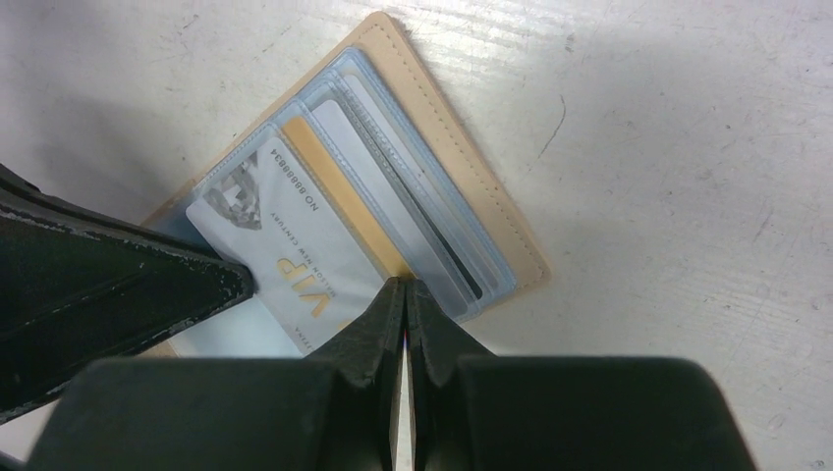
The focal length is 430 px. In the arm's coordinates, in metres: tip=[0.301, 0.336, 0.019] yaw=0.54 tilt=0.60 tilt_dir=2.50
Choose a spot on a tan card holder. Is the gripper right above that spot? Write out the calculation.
Tan card holder: pixel (475, 206)
Where the gripper would land: (414, 272)
Gap right in the image: about 0.023 m
Gap up in the image: about 0.028 m
Image right, in the arm's axes = (cos(yaw), sin(yaw)) = (cos(0.54), sin(0.54)) = (0.858, 0.514)
Image up, in the arm's axes = (-sin(yaw), cos(yaw)) = (-0.514, 0.858)
Move = gap right * image right + gap up * image up = 0.023 * (0.858, 0.514) + 0.028 * (-0.514, 0.858) = (0.005, 0.036) m
Goal = tip + move = (0.301, 0.336) + (0.005, 0.036) = (0.306, 0.372) m
Distance to move = sqrt(0.005^2 + 0.036^2) = 0.036 m
Lined up (within 0.02 m)? 0.036 >= 0.02, so no
